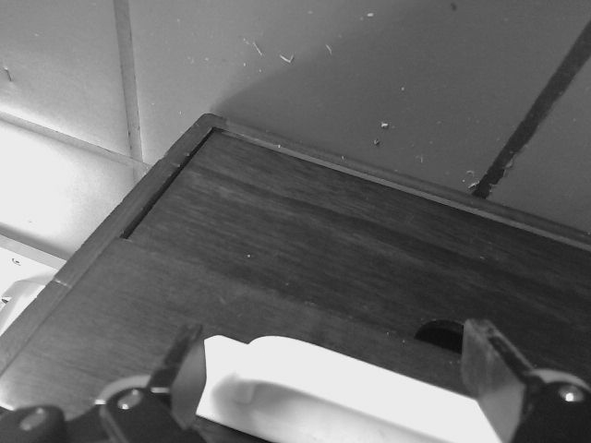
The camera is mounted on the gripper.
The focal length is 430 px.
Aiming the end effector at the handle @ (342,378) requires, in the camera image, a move down.
